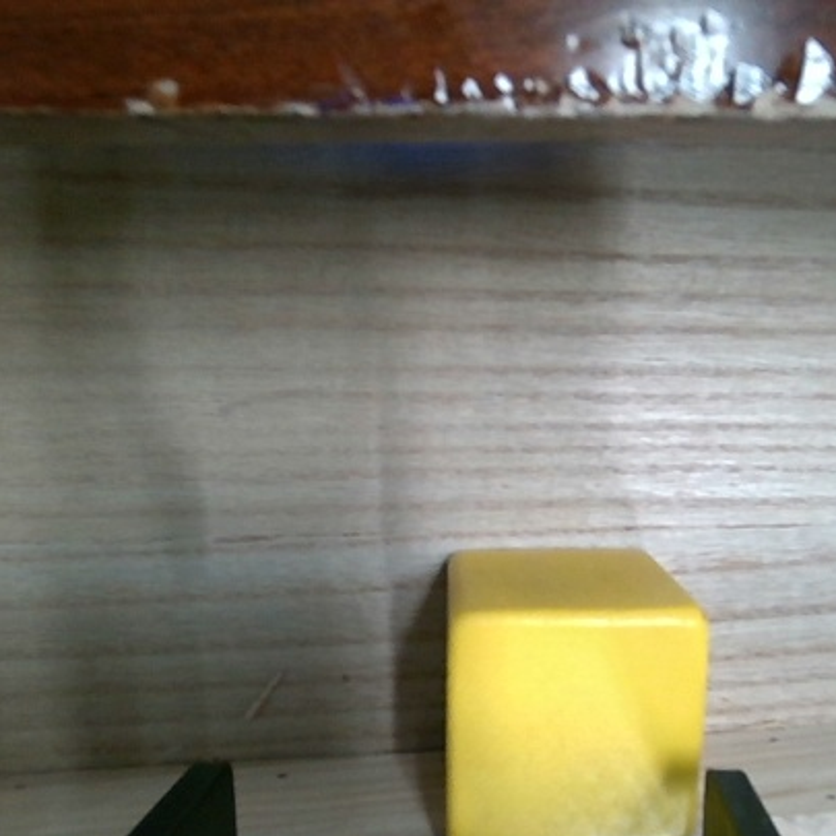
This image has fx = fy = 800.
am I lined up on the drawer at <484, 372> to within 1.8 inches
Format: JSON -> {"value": false}
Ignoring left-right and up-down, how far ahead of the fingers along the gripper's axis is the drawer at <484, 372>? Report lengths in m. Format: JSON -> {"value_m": 0.029}
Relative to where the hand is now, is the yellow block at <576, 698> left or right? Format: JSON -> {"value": "right"}
